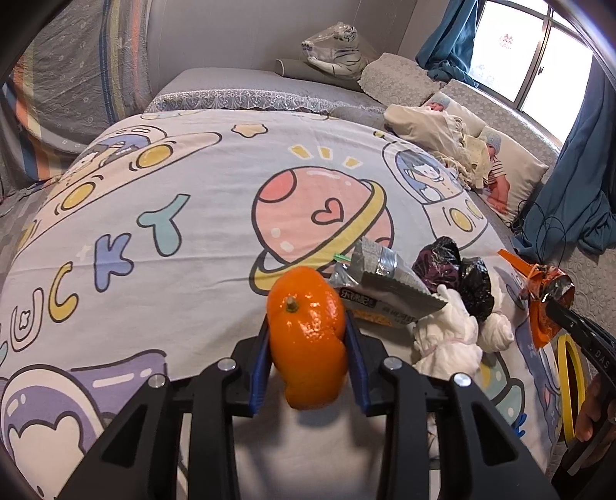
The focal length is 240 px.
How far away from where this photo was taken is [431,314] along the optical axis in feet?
0.454

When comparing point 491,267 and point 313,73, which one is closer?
point 491,267

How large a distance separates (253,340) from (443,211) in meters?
0.312

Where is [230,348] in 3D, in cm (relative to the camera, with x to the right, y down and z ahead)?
(-4.7, 5.3, 13.1)

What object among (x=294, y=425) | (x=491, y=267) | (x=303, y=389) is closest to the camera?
(x=303, y=389)

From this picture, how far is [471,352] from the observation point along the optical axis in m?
0.101

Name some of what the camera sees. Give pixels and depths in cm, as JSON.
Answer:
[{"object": "crumpled black plastic bag", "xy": [462, 269], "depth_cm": 15.7}, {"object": "orange peel", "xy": [308, 342], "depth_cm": 8.9}, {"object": "cartoon bedspread", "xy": [173, 215], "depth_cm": 17.9}, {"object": "grey foil snack wrapper", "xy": [379, 285], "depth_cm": 14.0}]

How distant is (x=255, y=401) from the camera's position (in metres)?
0.065

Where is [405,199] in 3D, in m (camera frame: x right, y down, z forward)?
(0.127, -0.082, 0.284)

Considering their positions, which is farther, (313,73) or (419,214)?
(313,73)

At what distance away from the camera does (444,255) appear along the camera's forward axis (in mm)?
167

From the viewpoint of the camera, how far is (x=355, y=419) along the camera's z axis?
0.120 meters

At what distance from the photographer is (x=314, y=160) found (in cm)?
28.6

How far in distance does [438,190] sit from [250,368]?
1.240 feet

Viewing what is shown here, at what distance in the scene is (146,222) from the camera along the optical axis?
167 millimetres

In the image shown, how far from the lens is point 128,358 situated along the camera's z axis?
106mm

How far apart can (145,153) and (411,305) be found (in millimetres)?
329

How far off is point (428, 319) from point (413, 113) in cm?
101.5
